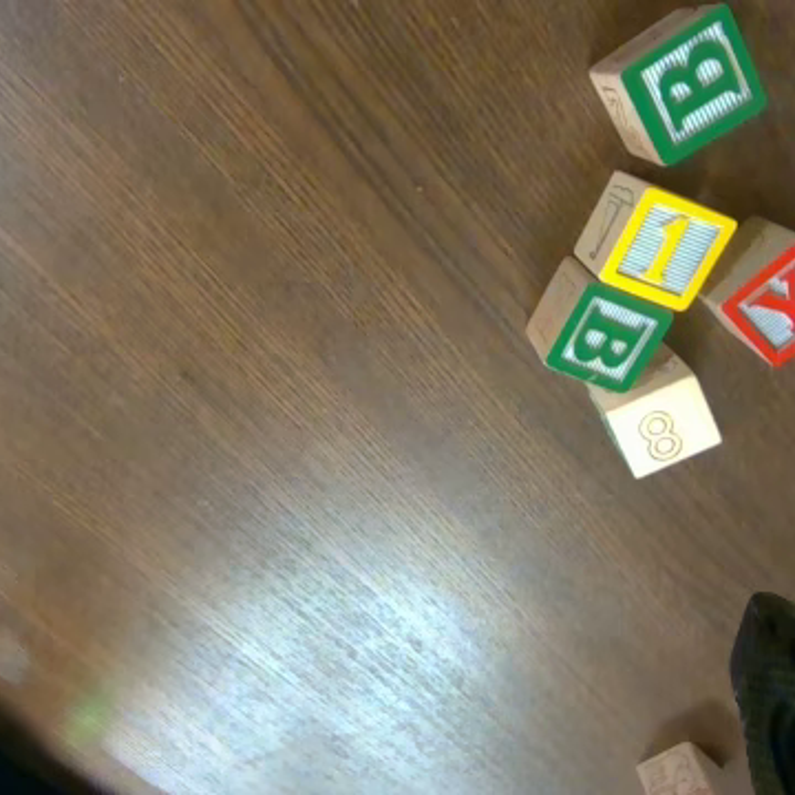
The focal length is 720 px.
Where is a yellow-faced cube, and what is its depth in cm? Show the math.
Position in the image: (652, 241)
Opposite edges: (592, 213), (709, 271)
Span in the image = √((709 - 592)² + (271 - 213)²) = 131 px
Real span ≈ 3.8 cm
Depth = focal length · real span / span in the image = 720 · 3.8 / 131 = 20.9 cm
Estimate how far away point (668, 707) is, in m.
0.33
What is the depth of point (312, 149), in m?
0.23
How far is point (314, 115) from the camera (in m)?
0.23
